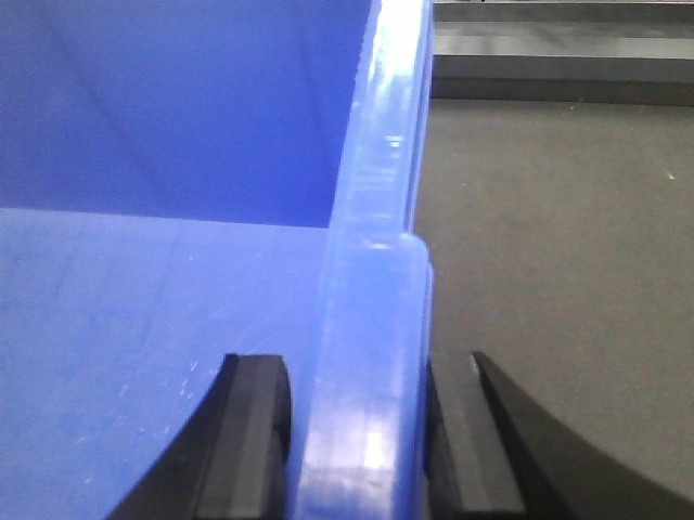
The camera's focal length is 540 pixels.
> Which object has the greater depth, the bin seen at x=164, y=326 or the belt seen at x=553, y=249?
When the bin seen at x=164, y=326 and the belt seen at x=553, y=249 are compared by camera distance, the farther is the belt.
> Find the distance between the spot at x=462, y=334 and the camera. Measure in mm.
In camera coordinates, the spot at x=462, y=334 has a depth of 582 millimetres.
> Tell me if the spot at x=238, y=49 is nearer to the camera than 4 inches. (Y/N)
N.
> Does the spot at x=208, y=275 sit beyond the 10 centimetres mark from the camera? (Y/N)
Y.
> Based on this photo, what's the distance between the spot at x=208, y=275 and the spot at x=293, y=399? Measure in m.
Going straight from the spot at x=208, y=275 to the spot at x=293, y=399 covers 0.220 metres.
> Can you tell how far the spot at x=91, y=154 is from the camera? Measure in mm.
The range from the camera to the spot at x=91, y=154 is 287 millimetres.
